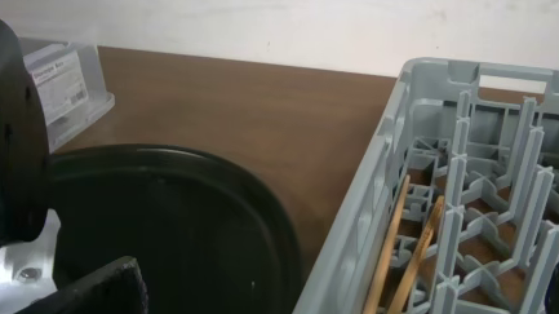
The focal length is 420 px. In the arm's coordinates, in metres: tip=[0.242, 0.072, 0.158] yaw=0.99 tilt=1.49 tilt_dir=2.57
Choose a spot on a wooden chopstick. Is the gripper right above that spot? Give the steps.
Wooden chopstick: pixel (371, 308)
Going straight down, the gripper lands: below the picture
Error right in the picture ≈ 0.016 m
Error up in the picture ≈ 0.105 m
Picture right, in the arm's axes = (cos(yaw), sin(yaw)) = (cos(0.99), sin(0.99)) = (0.549, 0.836)
Picture up, in the arm's axes = (-sin(yaw), cos(yaw)) = (-0.836, 0.549)
Move = error right * picture right + error up * picture up = 0.016 * (0.549, 0.836) + 0.105 * (-0.836, 0.549) = (-0.079, 0.071) m
Target = tip + move = (0.242, 0.072) + (-0.079, 0.071) = (0.163, 0.143) m
Length of the move = sqrt((-0.079)^2 + 0.071^2) = 0.106 m
Lined up (within 0.02 m)? 0.106 >= 0.02, so no
